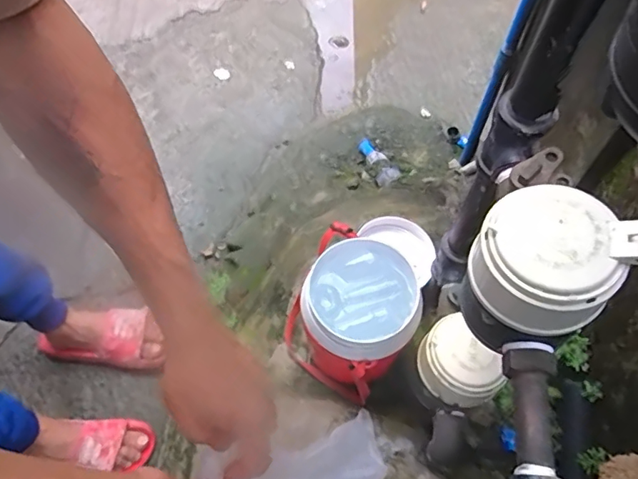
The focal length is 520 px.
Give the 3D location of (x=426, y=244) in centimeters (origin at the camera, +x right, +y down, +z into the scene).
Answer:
(15.0, 0.7, 72.8)

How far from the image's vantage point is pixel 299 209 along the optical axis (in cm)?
102.0

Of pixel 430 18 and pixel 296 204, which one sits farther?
pixel 430 18

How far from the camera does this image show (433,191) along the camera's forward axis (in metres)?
0.886

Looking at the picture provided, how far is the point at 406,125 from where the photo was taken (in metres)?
1.200

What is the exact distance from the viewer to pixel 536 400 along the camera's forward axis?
0.317 meters

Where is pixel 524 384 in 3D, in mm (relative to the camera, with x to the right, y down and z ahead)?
(128, 91, 324)

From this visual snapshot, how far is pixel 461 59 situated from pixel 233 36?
1.983ft

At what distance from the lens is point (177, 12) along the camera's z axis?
1.486 m

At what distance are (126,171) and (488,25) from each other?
4.315 ft

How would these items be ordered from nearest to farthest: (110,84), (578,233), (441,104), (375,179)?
(578,233)
(110,84)
(375,179)
(441,104)

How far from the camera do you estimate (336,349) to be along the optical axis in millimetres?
512

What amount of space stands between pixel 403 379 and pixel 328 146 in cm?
66.0

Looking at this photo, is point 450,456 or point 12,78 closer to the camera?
point 12,78

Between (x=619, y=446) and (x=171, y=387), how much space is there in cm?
39.5

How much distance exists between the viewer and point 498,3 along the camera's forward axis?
1423 mm

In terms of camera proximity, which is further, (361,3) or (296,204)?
(361,3)

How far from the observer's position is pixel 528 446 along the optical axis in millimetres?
309

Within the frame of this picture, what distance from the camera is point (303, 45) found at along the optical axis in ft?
4.551

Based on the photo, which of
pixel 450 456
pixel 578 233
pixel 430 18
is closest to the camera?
pixel 578 233

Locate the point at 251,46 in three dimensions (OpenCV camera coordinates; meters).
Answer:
(-0.177, -0.506, 1.398)

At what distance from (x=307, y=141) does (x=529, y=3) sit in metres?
0.586

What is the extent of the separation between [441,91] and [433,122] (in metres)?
0.105
